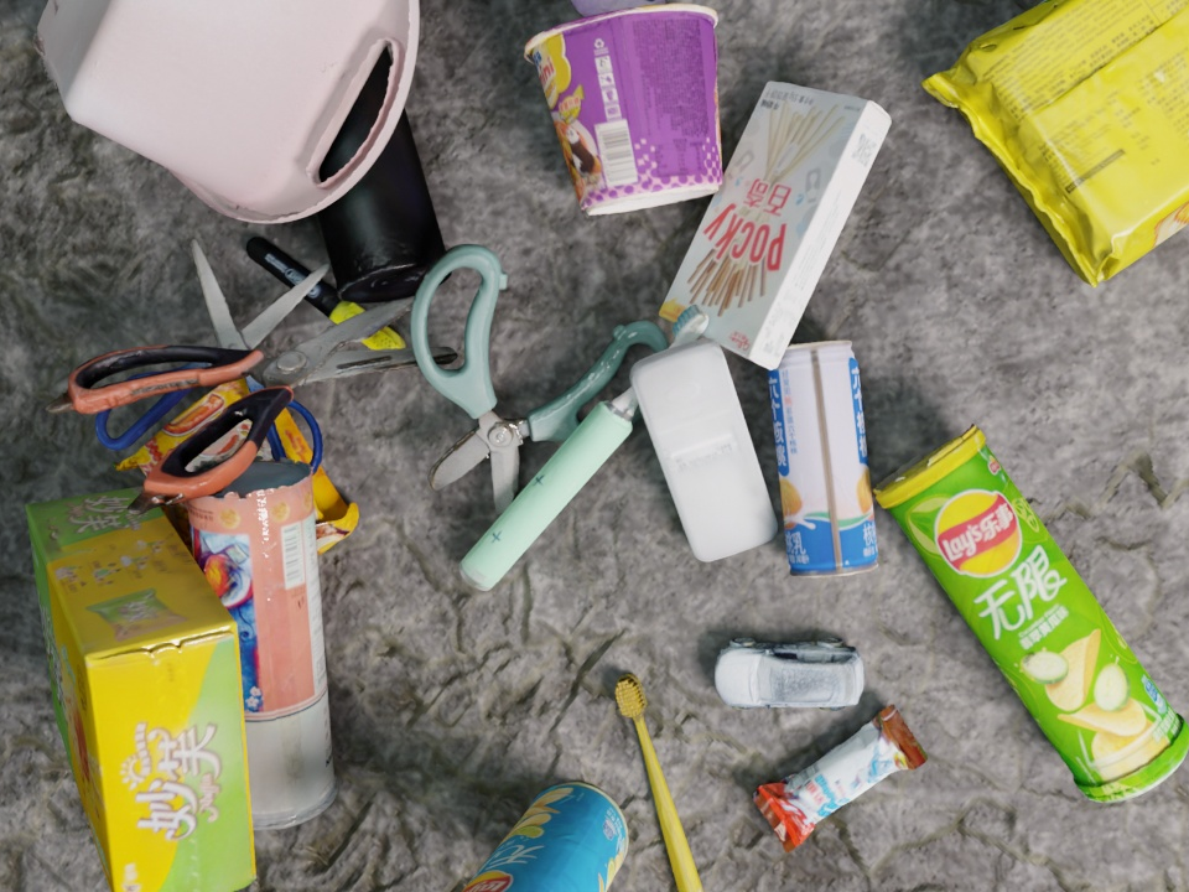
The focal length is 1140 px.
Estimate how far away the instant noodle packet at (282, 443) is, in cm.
71.7
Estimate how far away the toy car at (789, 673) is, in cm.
68.5
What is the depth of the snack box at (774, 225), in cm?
65.9
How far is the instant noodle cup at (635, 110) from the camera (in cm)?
65.4
